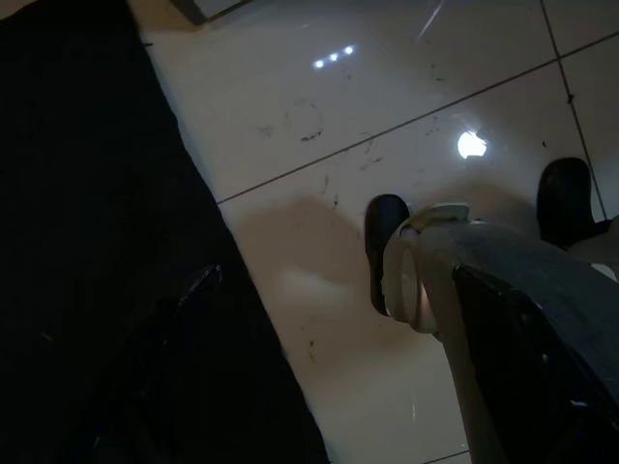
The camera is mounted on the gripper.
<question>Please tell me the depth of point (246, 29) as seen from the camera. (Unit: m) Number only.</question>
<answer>0.548</answer>
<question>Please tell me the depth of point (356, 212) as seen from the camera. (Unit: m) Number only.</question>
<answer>0.597</answer>
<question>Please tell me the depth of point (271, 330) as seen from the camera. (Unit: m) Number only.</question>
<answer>0.610</answer>
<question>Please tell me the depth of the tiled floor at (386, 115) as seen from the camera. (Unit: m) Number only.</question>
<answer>0.573</answer>
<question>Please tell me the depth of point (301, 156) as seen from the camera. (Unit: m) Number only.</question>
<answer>0.582</answer>
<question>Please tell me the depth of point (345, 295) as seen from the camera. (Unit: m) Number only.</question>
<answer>0.615</answer>
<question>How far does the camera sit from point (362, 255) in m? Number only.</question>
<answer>0.606</answer>
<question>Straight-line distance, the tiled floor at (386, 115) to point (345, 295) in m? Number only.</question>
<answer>0.283</answer>
